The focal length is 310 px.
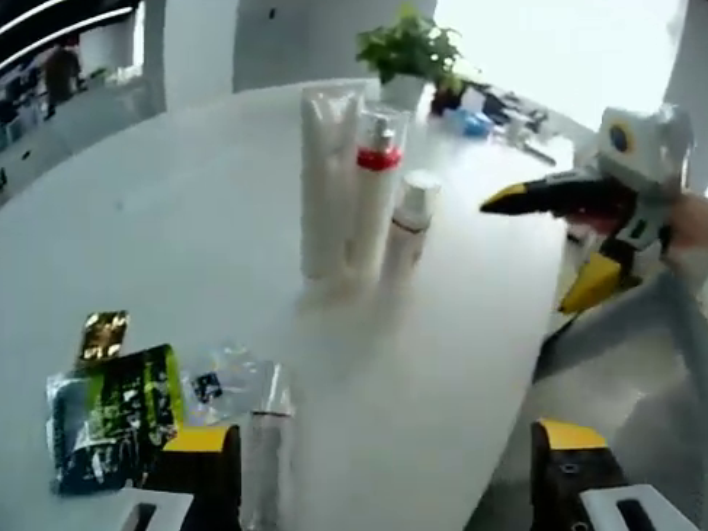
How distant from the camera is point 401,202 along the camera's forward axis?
0.240 meters

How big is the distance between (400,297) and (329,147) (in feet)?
0.544

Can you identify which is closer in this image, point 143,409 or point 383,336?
point 143,409

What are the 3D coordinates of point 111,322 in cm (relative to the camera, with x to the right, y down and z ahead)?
(-24.4, 4.8, 23.3)

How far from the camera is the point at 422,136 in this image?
0.713m

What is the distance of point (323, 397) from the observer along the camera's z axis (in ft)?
0.706

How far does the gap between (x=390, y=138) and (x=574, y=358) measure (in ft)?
0.880

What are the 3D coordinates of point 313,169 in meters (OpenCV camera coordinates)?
(-0.027, -0.063, 0.194)

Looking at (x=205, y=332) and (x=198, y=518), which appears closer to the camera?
(x=198, y=518)

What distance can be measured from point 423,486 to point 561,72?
2.352 metres

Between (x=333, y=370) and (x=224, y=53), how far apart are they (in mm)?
2923

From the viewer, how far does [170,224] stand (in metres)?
0.353

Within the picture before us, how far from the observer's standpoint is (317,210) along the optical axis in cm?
21.8

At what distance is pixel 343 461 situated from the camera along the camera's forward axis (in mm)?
179

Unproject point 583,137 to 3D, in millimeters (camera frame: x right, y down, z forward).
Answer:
(1524, -925, 1534)

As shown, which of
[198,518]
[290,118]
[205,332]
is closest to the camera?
[198,518]

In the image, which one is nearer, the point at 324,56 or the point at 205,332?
the point at 205,332

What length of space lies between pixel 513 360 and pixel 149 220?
0.476 metres

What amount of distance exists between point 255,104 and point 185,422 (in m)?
0.923

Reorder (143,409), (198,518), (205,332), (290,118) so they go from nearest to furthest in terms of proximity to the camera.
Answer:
(198,518), (143,409), (205,332), (290,118)

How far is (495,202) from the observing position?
241mm

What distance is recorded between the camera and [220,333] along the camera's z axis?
24.6 cm

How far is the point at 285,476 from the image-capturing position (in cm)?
14.9
